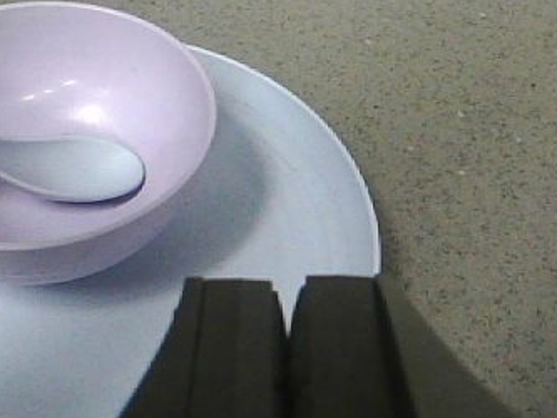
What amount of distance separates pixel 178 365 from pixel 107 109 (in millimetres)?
298

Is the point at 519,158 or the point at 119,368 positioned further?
the point at 519,158

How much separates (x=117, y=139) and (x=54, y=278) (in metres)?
0.094

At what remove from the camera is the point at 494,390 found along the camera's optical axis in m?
0.331

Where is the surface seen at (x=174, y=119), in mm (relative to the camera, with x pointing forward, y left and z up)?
(362, 45, 39)

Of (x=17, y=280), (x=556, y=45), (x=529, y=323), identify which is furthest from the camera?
(x=556, y=45)

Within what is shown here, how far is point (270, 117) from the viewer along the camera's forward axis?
0.381 m

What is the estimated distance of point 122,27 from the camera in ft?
1.161

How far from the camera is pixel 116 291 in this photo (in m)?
0.329

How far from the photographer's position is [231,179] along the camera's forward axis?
0.369 metres

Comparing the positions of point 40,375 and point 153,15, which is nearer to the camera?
point 40,375

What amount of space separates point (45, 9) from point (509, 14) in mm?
283

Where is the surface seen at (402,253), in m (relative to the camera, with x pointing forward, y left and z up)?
(0.367, -0.054, -0.019)

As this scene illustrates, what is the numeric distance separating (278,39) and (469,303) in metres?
0.182

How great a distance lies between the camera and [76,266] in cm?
29.5

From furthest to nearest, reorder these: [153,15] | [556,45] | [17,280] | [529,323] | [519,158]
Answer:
[556,45] > [153,15] > [519,158] > [529,323] > [17,280]

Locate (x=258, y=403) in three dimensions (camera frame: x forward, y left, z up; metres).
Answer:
(0.089, 0.002, -0.020)

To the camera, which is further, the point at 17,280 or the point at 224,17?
the point at 224,17

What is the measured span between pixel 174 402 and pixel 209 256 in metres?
0.258

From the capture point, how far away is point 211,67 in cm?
38.8

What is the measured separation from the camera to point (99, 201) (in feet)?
1.158

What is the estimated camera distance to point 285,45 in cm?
44.8

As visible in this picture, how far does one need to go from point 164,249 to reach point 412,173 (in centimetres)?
12.8
